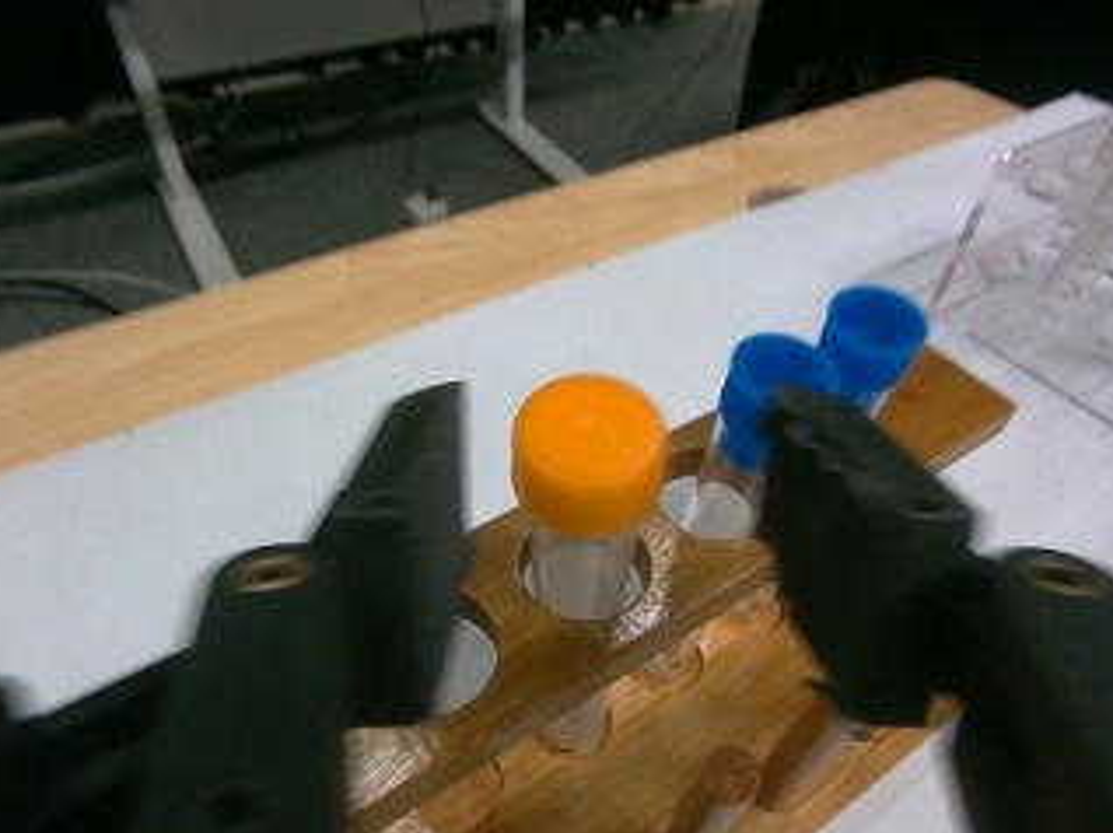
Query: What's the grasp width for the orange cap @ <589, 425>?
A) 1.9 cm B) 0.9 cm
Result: A
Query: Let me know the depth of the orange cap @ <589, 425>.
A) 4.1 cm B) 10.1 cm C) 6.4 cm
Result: B
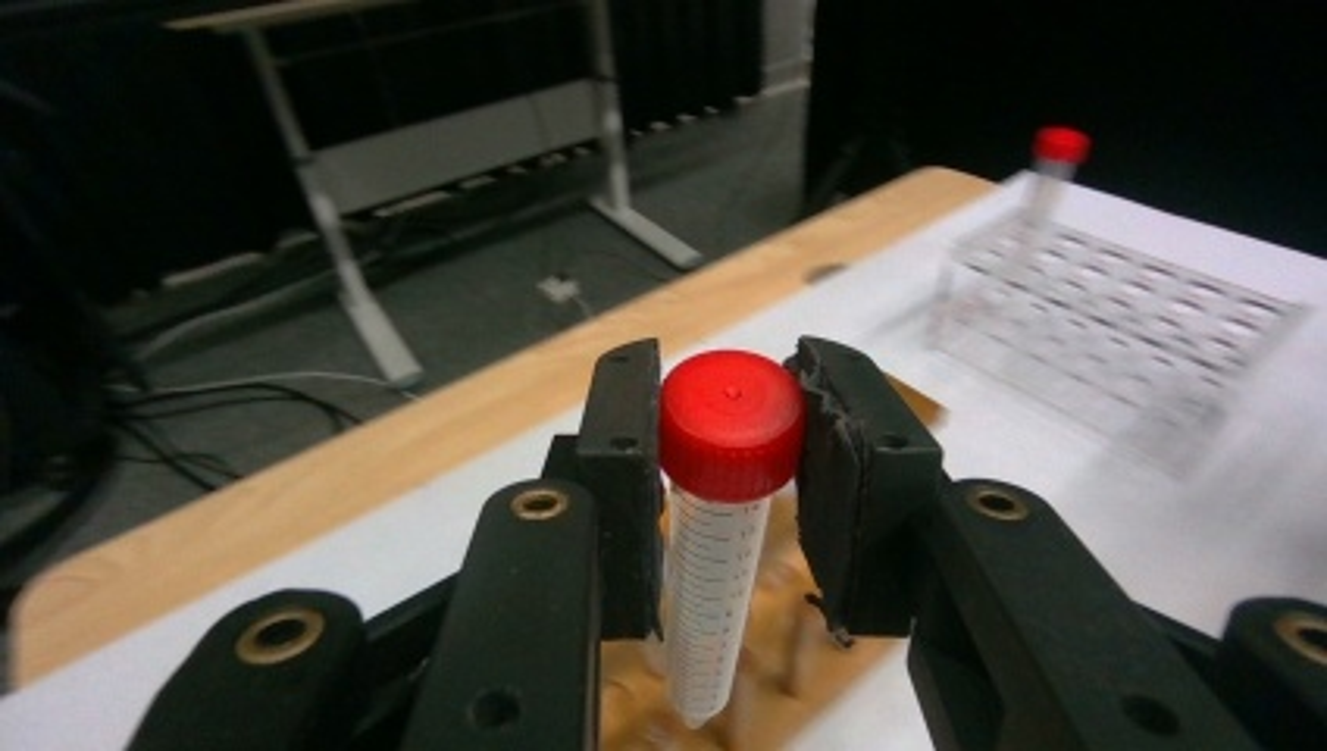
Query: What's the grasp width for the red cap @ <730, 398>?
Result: 1.7 cm
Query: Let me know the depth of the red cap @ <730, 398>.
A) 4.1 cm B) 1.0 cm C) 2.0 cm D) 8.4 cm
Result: D
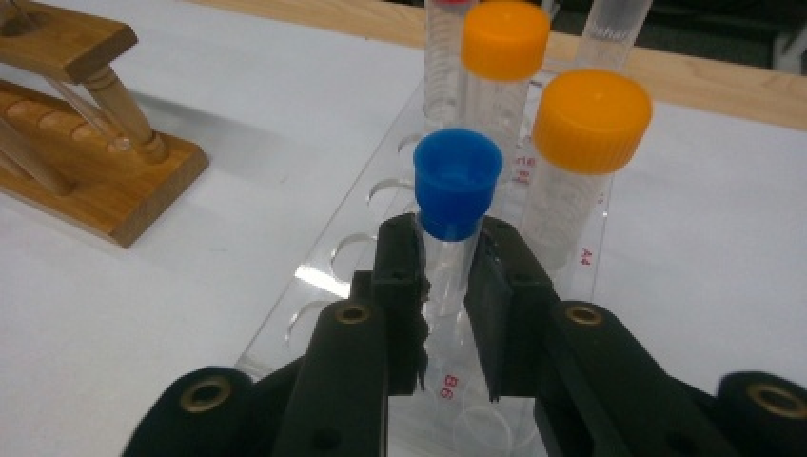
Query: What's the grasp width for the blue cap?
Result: 1.2 cm
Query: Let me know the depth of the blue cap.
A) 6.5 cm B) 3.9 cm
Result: A
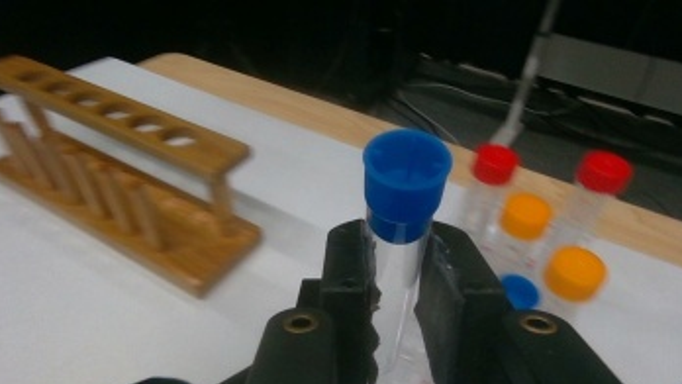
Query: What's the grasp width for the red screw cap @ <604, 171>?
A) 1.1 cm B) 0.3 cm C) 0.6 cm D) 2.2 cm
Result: D
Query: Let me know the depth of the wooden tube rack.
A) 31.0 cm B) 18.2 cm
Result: A
